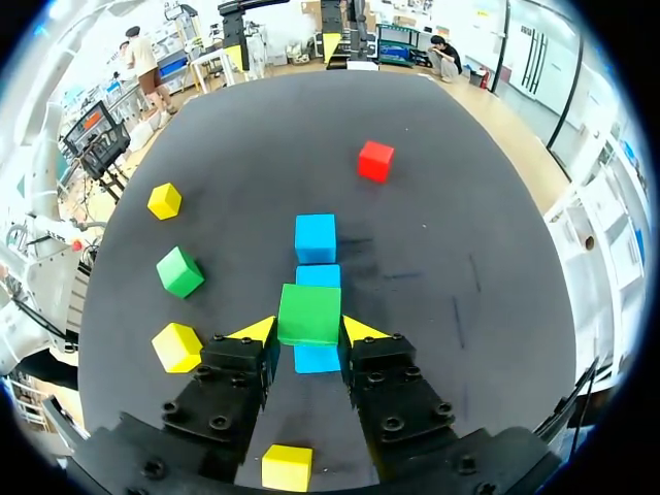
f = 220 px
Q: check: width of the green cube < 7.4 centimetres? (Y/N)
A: Y
